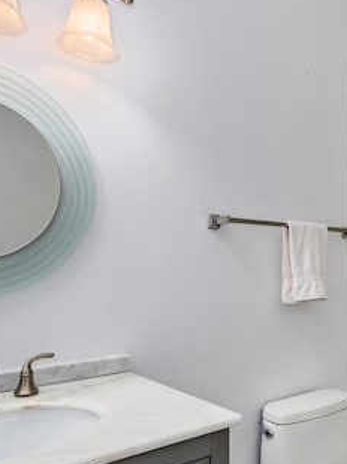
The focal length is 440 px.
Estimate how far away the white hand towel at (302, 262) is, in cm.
165.5
